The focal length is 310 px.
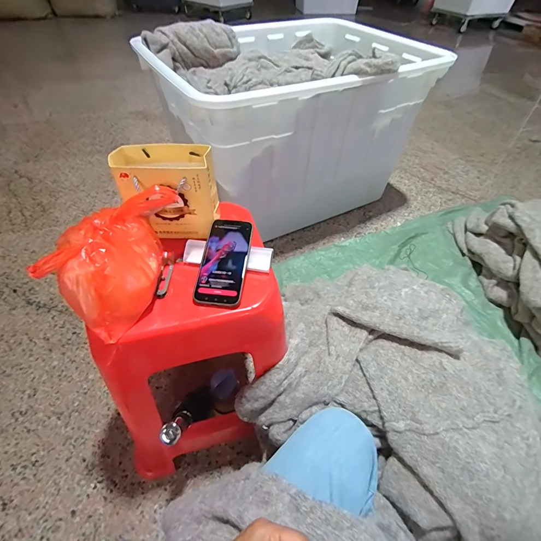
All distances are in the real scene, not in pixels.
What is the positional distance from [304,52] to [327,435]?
1.454 m

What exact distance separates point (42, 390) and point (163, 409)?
0.345 meters

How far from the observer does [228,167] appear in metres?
0.941

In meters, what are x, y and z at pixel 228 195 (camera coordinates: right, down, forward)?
(-0.136, -0.239, 1.011)

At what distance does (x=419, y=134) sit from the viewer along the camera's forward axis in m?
1.842

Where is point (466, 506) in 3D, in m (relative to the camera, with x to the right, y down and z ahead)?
(0.309, 0.371, 0.495)

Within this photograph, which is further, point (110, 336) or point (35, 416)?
point (35, 416)

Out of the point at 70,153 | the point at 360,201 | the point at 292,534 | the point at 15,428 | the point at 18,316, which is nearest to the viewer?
the point at 292,534

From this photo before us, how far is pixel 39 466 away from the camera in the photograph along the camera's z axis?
2.436 ft

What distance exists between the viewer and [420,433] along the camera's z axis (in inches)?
21.06

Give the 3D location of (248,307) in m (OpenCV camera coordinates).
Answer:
(-0.034, 0.060, 0.502)

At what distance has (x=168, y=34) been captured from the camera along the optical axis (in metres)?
1.128

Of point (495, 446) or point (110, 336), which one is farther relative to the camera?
point (495, 446)

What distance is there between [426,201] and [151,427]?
1410 mm

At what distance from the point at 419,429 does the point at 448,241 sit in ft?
3.096

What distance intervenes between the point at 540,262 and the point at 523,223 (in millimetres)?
155

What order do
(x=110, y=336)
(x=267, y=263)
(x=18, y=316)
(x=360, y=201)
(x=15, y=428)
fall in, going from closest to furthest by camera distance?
1. (x=110, y=336)
2. (x=267, y=263)
3. (x=15, y=428)
4. (x=18, y=316)
5. (x=360, y=201)

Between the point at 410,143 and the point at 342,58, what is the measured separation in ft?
3.475

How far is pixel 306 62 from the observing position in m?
1.283

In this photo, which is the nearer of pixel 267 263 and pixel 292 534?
pixel 292 534

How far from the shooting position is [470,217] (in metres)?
1.291

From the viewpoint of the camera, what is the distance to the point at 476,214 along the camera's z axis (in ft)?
4.176

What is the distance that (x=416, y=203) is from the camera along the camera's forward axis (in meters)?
1.455
